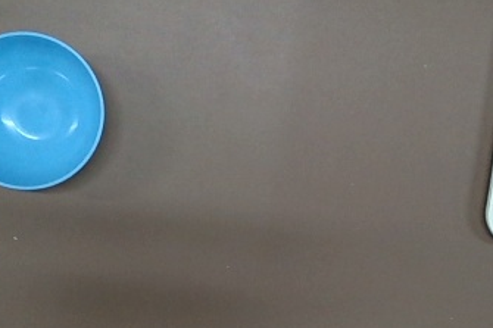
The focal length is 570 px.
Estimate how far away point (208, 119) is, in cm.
54.2
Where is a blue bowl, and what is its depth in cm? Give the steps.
Location: (24, 103)
Opposite edges: (25, 33), (25, 189)
Span in the image = 189 - 33 = 156 px
True span ~ 13.5 cm
Depth = focal length * true span / span in the image = 570 * 13.5 / 156 = 49.3 cm
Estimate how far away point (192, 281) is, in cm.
55.6
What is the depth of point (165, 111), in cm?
53.9
